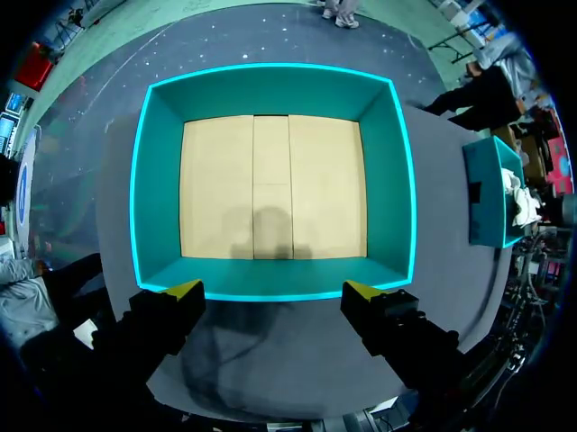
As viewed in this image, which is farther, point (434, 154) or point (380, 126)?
point (434, 154)

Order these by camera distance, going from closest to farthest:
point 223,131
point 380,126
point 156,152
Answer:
point 156,152, point 380,126, point 223,131

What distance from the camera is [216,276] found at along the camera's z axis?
245 millimetres

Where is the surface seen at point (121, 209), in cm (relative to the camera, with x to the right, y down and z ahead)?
(-36.8, -1.4, 32.2)

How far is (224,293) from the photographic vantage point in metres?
0.197

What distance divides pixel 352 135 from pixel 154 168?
0.356 meters

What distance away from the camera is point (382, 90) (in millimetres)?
222

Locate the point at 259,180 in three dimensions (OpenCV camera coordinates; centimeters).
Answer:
(-4.0, -6.1, 33.0)

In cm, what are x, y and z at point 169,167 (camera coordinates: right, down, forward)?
(-19.6, -8.3, 28.6)

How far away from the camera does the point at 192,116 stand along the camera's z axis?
305 mm

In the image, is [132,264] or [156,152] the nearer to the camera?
[156,152]

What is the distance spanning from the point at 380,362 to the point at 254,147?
61.5 centimetres

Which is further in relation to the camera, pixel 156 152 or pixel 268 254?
pixel 268 254

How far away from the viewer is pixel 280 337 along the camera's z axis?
340 millimetres

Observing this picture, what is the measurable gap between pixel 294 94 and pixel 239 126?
0.122 meters

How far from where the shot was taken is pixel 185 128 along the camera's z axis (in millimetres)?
321

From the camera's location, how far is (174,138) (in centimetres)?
29.0

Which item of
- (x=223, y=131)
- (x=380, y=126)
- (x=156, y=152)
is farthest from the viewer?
(x=223, y=131)

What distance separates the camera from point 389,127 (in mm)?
233

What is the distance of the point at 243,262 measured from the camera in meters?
0.314

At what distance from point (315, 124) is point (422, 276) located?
424 millimetres

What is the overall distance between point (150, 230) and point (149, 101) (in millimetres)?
194

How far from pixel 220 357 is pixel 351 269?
14.12 inches
